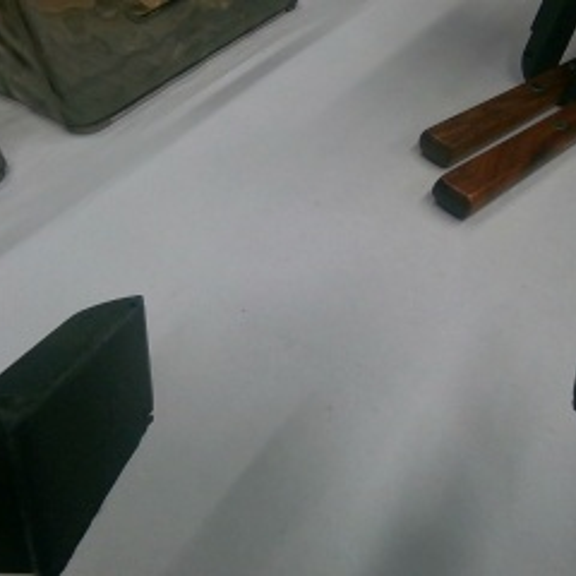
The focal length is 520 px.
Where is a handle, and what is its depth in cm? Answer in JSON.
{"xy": [495, 171], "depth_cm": 18.2}
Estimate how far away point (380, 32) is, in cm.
26.4
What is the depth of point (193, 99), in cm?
22.1
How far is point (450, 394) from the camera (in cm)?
13.8
